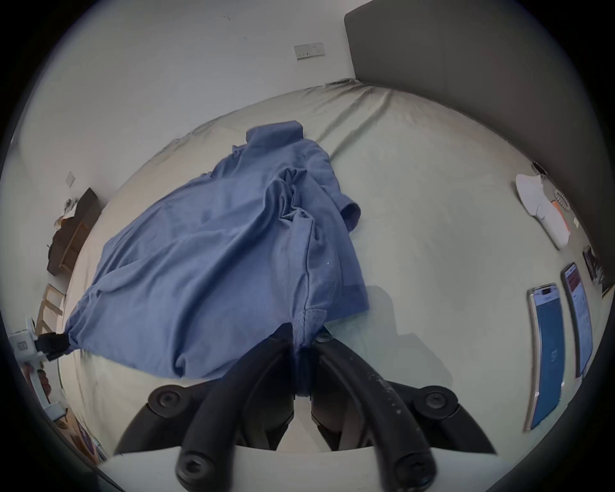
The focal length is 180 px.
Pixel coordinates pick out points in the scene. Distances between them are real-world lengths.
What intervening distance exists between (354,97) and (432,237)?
1.990 ft

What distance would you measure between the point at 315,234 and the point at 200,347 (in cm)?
14.7

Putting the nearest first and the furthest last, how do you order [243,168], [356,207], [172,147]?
1. [356,207]
2. [243,168]
3. [172,147]

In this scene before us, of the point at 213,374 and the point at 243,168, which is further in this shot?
the point at 243,168

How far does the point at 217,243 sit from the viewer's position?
0.610 ft

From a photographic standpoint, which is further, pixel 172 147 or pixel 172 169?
pixel 172 147

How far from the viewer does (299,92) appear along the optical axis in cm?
77.1

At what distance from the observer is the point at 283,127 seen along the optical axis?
300mm

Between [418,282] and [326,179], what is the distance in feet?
0.502

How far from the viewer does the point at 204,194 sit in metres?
0.267

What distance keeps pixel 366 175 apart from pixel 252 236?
16.3 centimetres

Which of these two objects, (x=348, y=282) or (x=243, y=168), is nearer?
(x=348, y=282)

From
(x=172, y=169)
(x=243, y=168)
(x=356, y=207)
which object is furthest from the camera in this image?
(x=172, y=169)

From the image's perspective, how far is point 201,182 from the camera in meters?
0.298

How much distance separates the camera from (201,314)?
149 millimetres

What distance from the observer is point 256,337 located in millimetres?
133

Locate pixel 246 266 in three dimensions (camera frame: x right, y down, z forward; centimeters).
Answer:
(-6.0, 2.0, 17.0)

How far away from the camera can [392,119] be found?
0.321 metres

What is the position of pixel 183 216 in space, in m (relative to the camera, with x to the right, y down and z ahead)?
(-0.196, -0.047, 0.242)

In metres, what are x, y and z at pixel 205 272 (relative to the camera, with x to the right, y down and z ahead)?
(-0.102, 0.026, 0.162)

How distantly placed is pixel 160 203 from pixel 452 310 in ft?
1.610

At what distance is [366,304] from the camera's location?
0.130 metres

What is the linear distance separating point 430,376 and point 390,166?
0.810 ft
